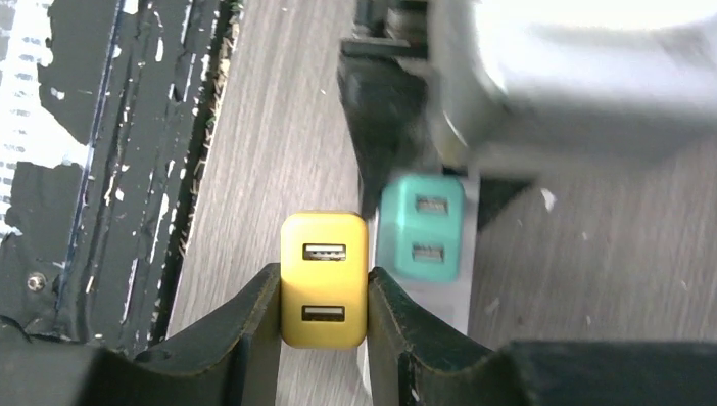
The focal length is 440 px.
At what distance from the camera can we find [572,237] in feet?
0.80

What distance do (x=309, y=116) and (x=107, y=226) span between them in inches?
5.41

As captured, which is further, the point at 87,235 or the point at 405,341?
the point at 87,235

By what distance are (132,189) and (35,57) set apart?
10.1 cm

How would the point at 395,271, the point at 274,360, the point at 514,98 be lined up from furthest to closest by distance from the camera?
the point at 395,271, the point at 274,360, the point at 514,98

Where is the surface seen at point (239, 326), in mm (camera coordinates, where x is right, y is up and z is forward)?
(-24, -25, 88)

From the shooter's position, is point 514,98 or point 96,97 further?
point 96,97

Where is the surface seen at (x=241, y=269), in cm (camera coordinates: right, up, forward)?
(-6.8, -3.8, 25.0)

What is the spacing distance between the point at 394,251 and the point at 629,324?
0.15 metres

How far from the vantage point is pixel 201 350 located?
7.4 centimetres

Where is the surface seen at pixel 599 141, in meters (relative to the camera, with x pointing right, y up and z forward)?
(0.038, 0.010, 0.072)

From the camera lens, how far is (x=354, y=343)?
127mm

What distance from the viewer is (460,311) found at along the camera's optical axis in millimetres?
206

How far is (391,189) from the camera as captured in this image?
0.577 feet

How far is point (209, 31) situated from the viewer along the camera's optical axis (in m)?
0.26

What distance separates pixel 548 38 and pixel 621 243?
0.21 metres

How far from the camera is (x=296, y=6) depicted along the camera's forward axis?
255mm

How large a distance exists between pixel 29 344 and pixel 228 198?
143 millimetres

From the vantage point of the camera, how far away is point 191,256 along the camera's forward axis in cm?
25.1

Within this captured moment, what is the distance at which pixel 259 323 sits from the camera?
3.59 inches

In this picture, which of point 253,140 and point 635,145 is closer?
point 635,145

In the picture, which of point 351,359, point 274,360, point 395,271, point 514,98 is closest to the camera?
point 514,98

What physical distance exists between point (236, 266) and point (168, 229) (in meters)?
0.05
